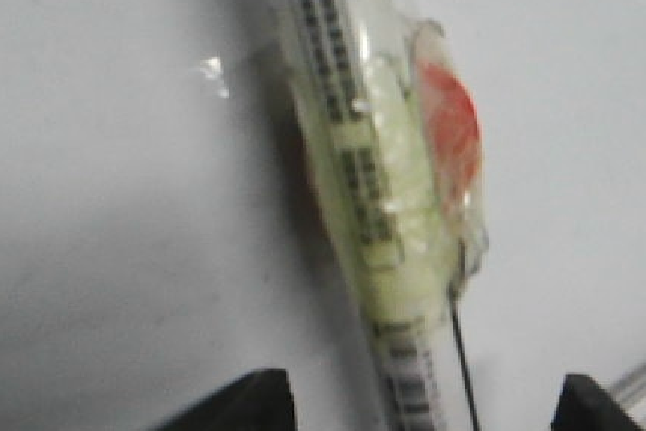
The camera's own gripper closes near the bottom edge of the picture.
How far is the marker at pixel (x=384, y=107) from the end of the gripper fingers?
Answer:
Distance is 5 centimetres.
